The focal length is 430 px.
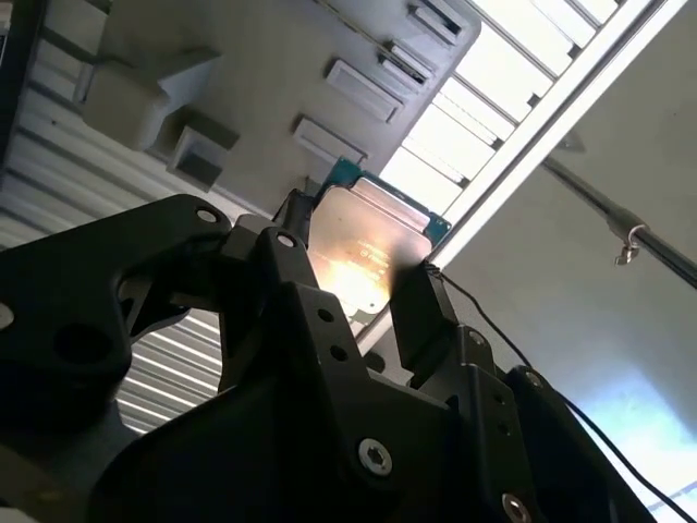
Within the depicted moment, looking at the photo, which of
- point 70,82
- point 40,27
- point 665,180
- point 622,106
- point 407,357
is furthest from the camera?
point 665,180

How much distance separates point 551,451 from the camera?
0.095 metres

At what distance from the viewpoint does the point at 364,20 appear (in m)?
0.290

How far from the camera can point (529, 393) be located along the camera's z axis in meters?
0.106

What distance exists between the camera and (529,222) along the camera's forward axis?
1.305 meters

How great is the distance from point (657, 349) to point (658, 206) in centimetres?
62.3

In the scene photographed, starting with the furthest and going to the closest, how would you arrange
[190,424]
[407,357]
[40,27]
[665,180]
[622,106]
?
[665,180] → [622,106] → [40,27] → [407,357] → [190,424]

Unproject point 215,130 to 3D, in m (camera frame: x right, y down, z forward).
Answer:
(-0.096, -0.095, 0.312)

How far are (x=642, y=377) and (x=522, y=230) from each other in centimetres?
90.0

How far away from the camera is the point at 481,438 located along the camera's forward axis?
77mm

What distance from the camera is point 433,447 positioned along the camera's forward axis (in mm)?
78

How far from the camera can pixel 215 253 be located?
0.332ft

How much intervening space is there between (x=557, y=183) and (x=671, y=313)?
0.719 meters

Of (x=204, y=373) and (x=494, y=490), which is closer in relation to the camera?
(x=494, y=490)

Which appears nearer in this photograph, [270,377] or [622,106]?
[270,377]

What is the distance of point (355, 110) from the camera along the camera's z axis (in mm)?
320

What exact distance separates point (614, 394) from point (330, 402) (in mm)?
2045

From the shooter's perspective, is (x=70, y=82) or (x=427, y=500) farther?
(x=70, y=82)

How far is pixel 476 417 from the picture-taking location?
82mm

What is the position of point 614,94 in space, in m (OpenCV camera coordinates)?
(0.694, -0.433, 1.108)

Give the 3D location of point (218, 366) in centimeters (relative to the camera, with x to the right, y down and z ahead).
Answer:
(-14.1, 11.5, 46.8)

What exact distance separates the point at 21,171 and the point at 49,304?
371mm

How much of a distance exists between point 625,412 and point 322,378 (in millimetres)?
2160
